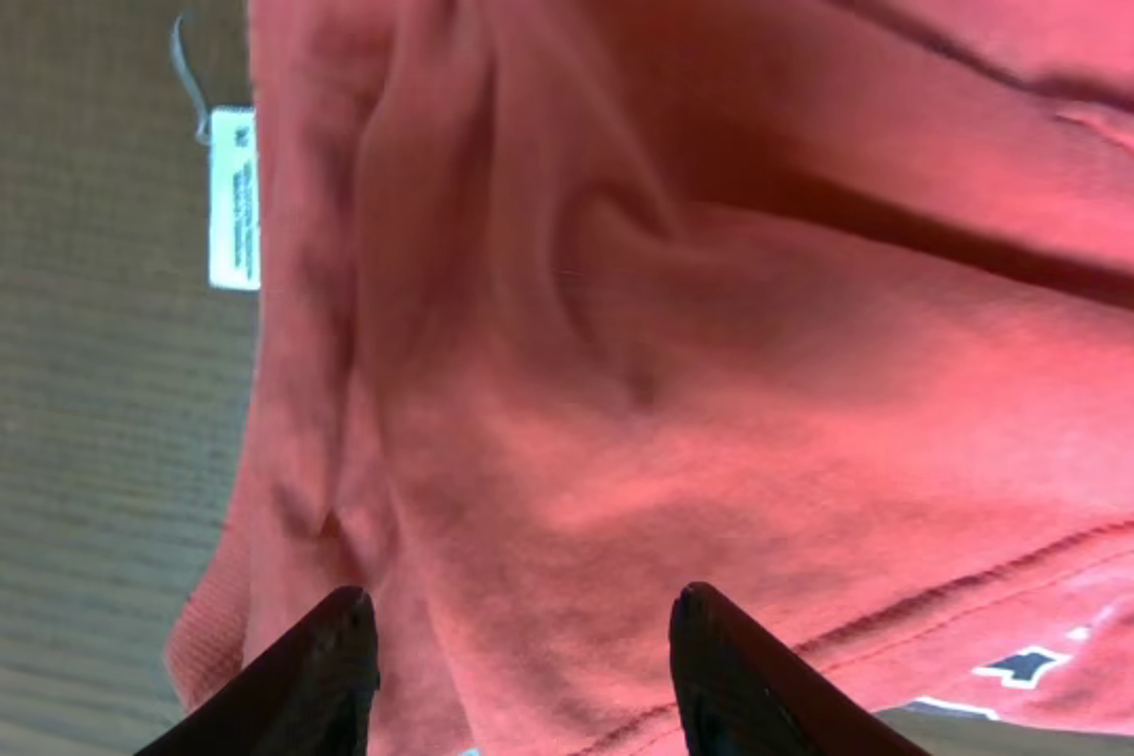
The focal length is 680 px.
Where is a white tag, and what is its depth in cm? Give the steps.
Location: (232, 194)
Opposite edges: (231, 105), (234, 290)
Size in the image = sqrt((234 - 231)^2 + (290 - 105)^2) = 185 px
Real size: about 3.3 cm
Depth = focal length * real size / size in the image = 680 * 3.3 / 185 = 12.1 cm
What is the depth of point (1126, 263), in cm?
12.3
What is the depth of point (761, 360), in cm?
12.2
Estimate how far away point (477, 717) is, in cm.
14.0
